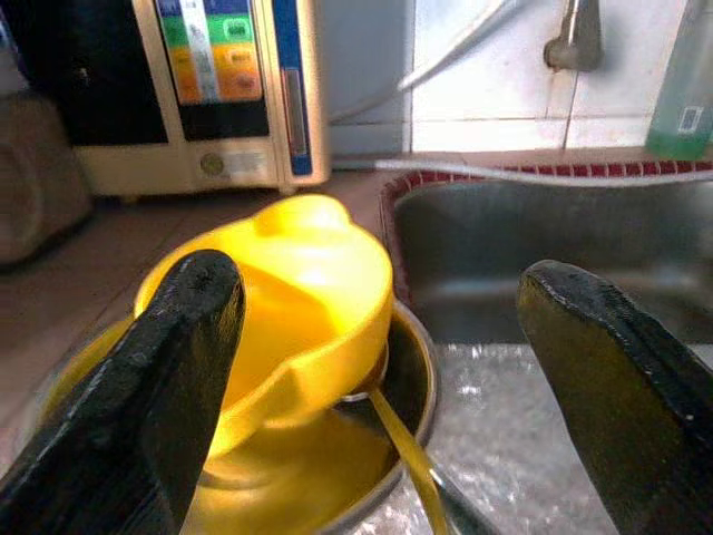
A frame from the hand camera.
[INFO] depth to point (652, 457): 6.4 cm
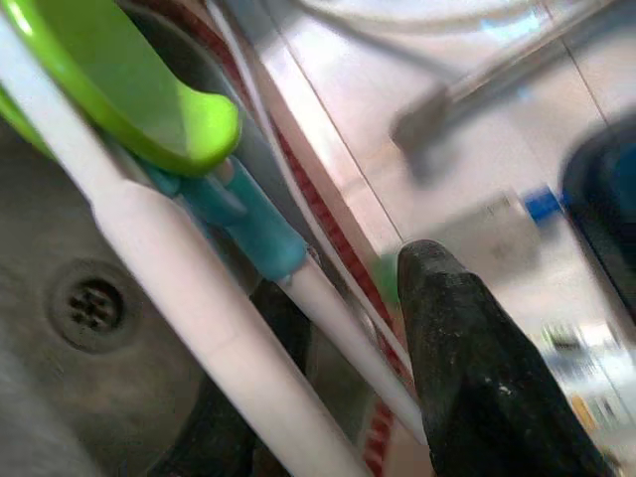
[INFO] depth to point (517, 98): 41.0 cm
